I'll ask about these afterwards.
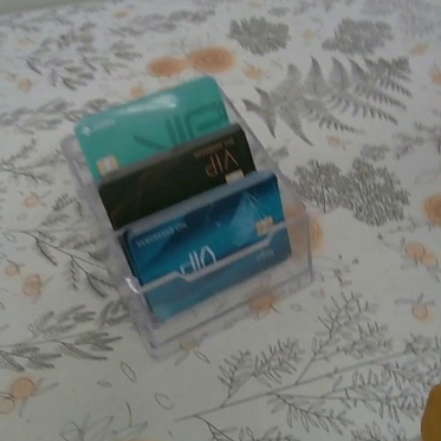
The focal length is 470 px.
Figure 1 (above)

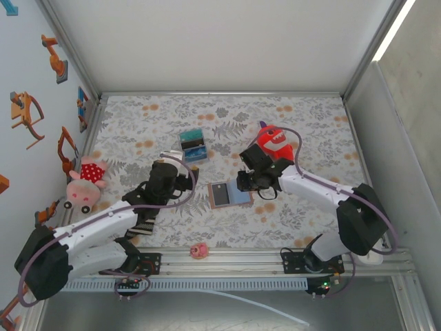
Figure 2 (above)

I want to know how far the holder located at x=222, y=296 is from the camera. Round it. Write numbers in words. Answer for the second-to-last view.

twenty-six centimetres

